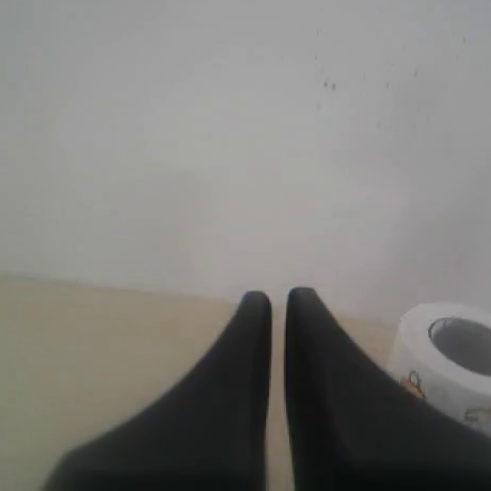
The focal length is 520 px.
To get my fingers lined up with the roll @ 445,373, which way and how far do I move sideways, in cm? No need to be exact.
Right: 8 cm.

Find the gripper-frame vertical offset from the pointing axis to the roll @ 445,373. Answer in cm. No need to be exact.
Down: 9 cm.

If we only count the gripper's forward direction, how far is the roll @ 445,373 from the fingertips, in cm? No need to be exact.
Roughly 11 cm.

